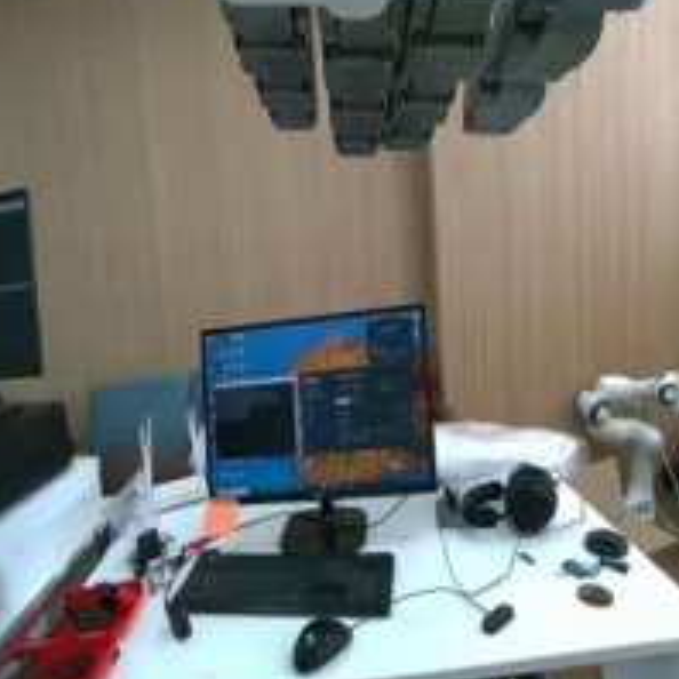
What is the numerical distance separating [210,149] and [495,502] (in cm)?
223.2

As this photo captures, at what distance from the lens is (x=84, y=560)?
1.235m

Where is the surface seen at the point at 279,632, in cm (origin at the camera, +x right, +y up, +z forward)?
(-10.9, -40.0, 84.9)

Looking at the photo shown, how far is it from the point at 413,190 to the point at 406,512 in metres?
1.844

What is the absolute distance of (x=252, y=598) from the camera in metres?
0.923

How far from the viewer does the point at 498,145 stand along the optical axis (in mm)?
2563

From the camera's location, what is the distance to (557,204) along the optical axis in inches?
102.66

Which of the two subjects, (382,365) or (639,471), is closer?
(382,365)

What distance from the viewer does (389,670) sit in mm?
751

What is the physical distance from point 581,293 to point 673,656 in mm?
2143

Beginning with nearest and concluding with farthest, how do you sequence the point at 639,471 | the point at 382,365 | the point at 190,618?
the point at 190,618 → the point at 382,365 → the point at 639,471

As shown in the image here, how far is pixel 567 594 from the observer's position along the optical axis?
2.815 ft

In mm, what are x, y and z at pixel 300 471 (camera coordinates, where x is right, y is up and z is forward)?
(-93, -234, 1107)

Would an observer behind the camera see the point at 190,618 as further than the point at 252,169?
No

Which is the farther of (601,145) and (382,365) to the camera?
(601,145)

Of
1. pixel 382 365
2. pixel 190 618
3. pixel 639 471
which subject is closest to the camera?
pixel 190 618

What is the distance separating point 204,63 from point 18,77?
1068 millimetres

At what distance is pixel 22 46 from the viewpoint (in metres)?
2.629

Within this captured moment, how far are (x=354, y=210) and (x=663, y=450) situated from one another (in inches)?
82.64

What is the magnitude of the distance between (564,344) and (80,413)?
2796 mm

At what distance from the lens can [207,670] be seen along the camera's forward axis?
79.0 cm

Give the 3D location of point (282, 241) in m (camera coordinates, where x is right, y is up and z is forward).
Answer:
(-0.331, 0.430, 2.737)

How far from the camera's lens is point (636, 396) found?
2.493m
